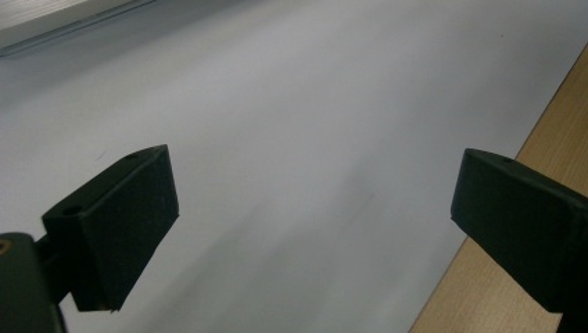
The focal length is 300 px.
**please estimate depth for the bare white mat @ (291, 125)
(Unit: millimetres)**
Roughly 166 millimetres from the viewpoint.

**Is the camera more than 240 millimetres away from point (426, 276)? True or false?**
false

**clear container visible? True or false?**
false

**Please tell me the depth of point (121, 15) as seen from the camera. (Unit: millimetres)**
The camera is 204 millimetres from point (121, 15).

